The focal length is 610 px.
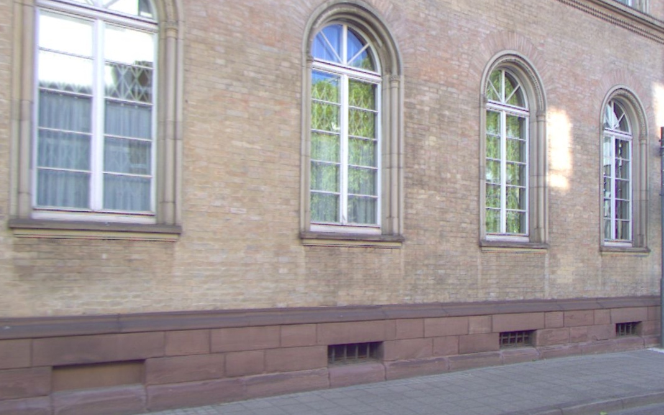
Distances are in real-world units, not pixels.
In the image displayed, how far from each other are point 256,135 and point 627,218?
25.9ft

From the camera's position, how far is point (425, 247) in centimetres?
832

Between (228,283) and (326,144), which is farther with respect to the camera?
(326,144)

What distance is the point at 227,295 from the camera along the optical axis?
6710 mm

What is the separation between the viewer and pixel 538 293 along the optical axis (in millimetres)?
9537

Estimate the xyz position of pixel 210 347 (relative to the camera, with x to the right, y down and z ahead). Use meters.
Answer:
(-1.29, 1.44, 6.50)

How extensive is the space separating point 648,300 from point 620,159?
265cm

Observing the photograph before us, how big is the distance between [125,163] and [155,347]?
191 cm

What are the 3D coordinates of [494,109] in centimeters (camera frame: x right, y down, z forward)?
(257, -148, 961)

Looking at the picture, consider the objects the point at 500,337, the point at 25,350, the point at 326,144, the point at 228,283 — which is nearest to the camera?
the point at 25,350

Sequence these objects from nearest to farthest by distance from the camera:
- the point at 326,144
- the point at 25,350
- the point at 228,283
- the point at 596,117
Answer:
the point at 25,350 < the point at 228,283 < the point at 326,144 < the point at 596,117

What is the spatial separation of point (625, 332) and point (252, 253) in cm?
745

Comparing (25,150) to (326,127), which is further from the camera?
(326,127)

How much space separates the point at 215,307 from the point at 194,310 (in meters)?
0.23

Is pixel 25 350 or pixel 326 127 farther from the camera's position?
pixel 326 127

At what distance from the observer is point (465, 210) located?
8.74 metres

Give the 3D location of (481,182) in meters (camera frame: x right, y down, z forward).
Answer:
(2.28, -0.37, 9.21)

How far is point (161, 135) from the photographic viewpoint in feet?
21.2

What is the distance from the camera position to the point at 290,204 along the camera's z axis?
7202mm

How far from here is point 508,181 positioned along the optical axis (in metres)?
9.65

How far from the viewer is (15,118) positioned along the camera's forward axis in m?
5.75

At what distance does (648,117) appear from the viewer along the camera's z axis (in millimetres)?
11560

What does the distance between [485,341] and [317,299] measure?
2.90 metres
